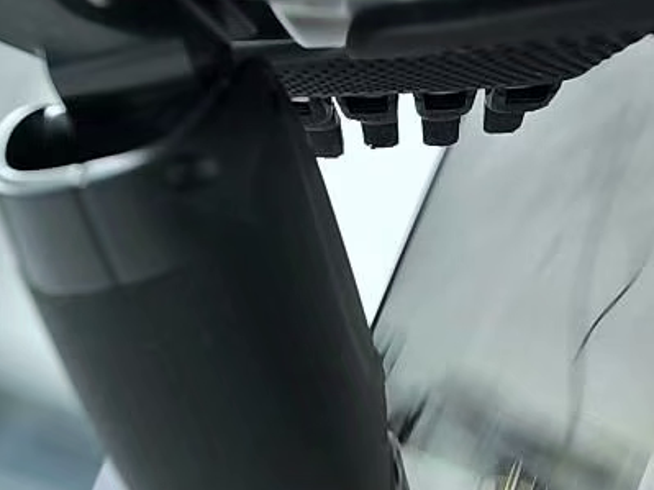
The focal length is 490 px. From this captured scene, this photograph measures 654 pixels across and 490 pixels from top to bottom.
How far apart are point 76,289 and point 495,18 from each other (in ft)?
0.17

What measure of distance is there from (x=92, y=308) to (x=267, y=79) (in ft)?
0.10

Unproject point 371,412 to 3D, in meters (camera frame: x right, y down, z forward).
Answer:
(0.006, 0.024, 0.072)

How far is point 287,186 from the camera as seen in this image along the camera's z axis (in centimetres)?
5.9

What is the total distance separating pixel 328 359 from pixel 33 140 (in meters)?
0.04

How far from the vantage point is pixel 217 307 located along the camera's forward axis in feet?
0.18

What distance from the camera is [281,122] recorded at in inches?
2.34

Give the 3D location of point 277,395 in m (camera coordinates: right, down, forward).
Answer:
(-0.006, 0.018, 0.061)

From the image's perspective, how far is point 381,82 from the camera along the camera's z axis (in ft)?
0.27

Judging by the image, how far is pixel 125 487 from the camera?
0.220ft

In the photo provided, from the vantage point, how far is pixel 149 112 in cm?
5.6

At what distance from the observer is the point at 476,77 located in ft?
0.27

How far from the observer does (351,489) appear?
0.226ft

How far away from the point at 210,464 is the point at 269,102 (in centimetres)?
4.3

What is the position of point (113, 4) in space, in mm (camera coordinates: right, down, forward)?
(-21, -24, 52)

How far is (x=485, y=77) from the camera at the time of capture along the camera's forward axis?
0.08m
